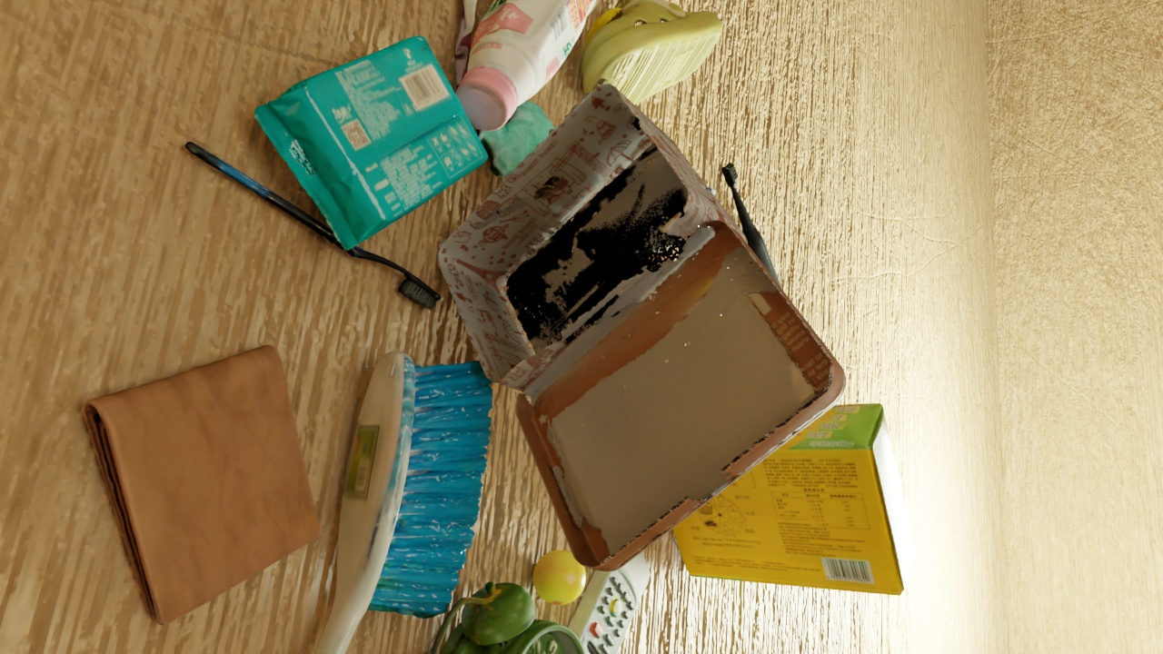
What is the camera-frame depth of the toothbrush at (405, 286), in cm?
50.0
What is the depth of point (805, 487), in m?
0.73
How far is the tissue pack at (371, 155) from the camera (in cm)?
50.8
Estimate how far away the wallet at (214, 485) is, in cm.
42.7
